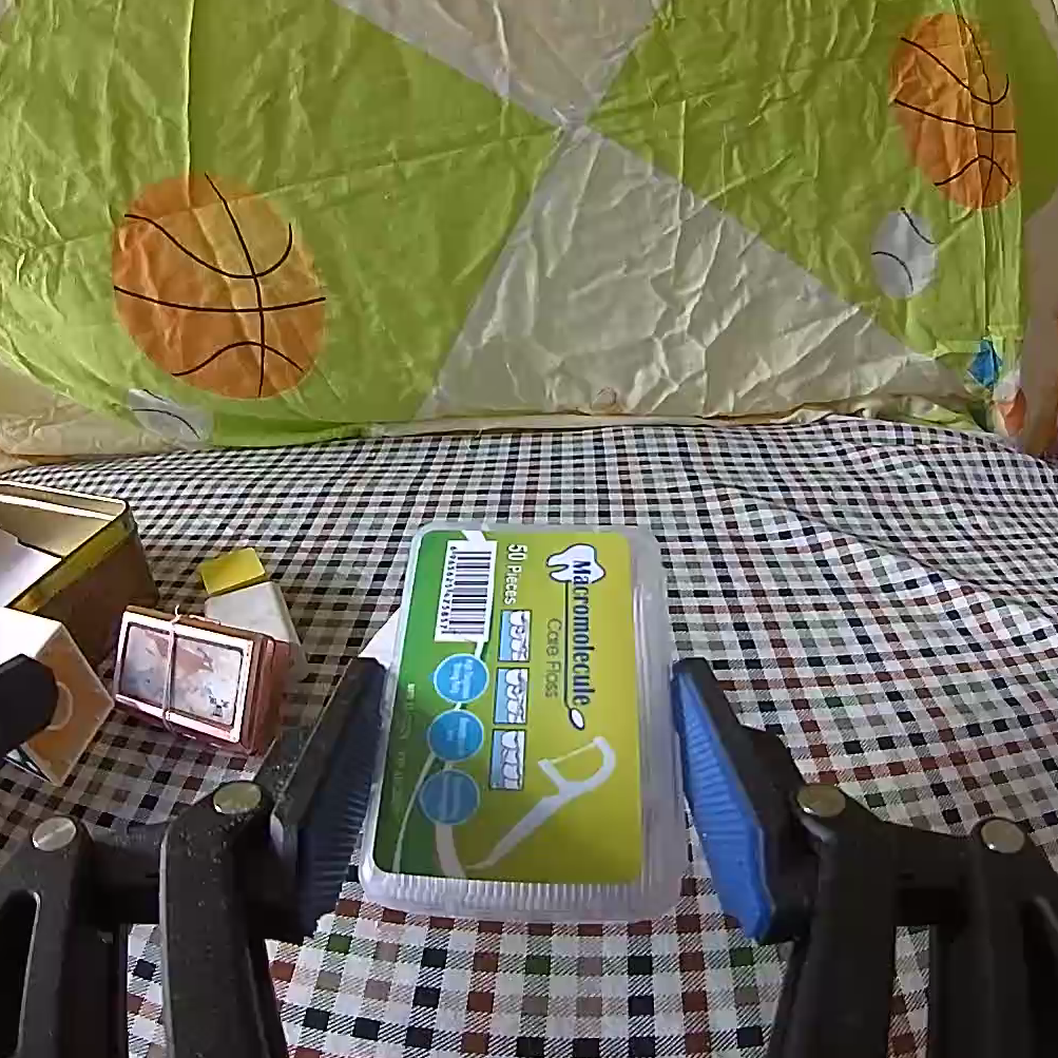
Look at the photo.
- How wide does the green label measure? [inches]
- The green label is roughly 1.7 inches across.
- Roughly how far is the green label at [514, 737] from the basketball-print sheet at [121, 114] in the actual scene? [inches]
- The distance from the green label at [514, 737] to the basketball-print sheet at [121, 114] is 17.5 inches.
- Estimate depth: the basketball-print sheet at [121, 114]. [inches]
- The image puts the basketball-print sheet at [121, 114] at a depth of 12.1 inches.
